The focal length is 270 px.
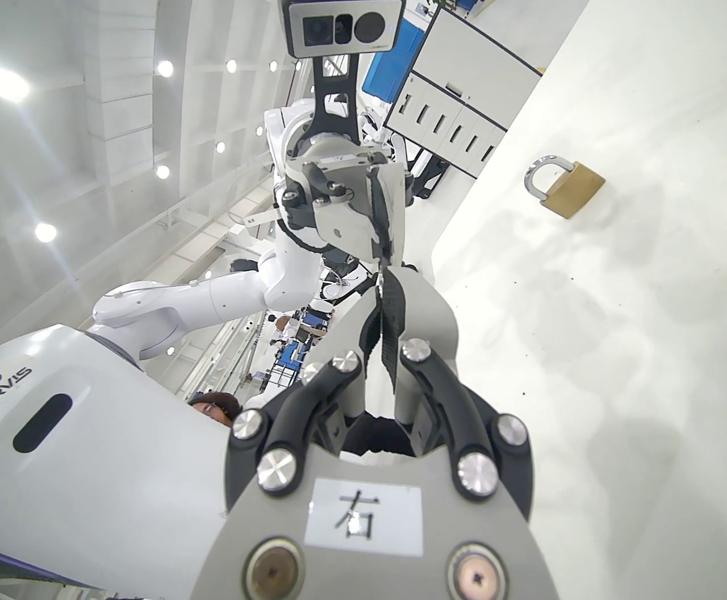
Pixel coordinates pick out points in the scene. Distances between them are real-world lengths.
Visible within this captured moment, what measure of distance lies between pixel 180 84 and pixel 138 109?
71.7cm

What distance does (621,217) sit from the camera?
0.196 m

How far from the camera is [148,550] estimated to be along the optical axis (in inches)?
10.36

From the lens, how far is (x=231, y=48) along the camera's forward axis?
3.809 m

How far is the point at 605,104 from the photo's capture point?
9.86 inches

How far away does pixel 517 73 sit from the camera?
1594 millimetres

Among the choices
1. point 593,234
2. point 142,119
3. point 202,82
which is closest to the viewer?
point 593,234

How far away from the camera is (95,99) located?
8.117 ft

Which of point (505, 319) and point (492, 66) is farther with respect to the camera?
point (492, 66)

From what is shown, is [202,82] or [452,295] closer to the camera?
[452,295]

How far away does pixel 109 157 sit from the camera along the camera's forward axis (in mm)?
2939

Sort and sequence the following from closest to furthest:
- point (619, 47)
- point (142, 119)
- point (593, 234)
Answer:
1. point (593, 234)
2. point (619, 47)
3. point (142, 119)

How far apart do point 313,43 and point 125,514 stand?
476 mm

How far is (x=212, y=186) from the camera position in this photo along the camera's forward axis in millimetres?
4926

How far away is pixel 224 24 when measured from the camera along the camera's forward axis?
3.472m

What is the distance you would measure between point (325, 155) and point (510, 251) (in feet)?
0.790

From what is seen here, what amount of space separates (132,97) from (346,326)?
172.30 inches

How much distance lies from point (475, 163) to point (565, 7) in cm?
149.1

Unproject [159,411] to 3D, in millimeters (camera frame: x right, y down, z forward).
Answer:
(-283, 172, 355)

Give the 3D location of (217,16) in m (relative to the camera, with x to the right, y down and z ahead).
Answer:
(-1.971, -3.599, 3.301)

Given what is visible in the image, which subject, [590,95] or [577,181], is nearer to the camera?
[577,181]

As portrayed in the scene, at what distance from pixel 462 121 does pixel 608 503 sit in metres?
2.078

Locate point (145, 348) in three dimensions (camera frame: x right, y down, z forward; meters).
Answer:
(-0.399, 0.112, 0.472)
